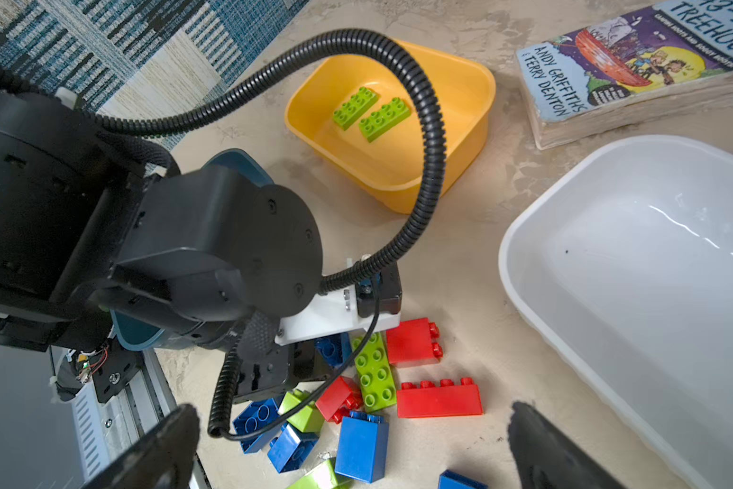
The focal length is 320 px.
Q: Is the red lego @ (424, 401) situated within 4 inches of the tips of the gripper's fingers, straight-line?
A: no
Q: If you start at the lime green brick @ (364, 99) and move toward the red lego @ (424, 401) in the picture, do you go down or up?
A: down
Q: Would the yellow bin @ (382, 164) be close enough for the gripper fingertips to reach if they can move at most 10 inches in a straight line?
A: no
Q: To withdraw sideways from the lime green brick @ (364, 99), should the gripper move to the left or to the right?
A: left
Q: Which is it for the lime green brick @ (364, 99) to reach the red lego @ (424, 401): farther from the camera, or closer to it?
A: closer
